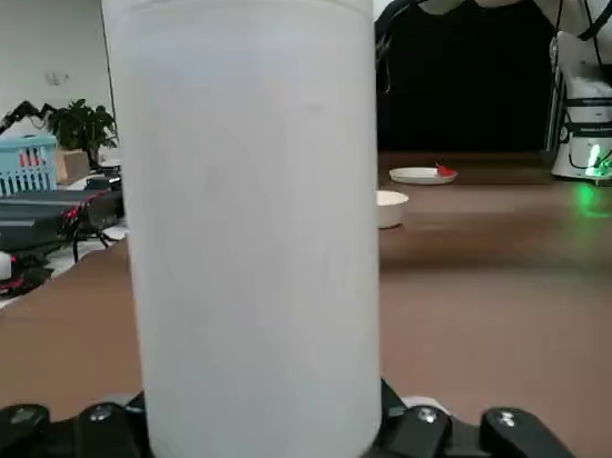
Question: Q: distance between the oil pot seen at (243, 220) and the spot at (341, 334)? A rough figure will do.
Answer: Around 0.03 metres

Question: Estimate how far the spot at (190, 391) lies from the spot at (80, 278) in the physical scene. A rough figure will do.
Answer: Around 0.56 metres

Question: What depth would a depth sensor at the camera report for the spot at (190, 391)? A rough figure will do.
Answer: Around 0.09 metres

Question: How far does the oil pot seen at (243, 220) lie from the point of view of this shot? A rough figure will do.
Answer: Around 0.08 metres

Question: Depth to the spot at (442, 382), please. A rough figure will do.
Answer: Around 0.34 metres

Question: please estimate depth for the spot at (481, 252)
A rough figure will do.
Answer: Around 0.63 metres

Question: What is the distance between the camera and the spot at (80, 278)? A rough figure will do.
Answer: Around 0.57 metres

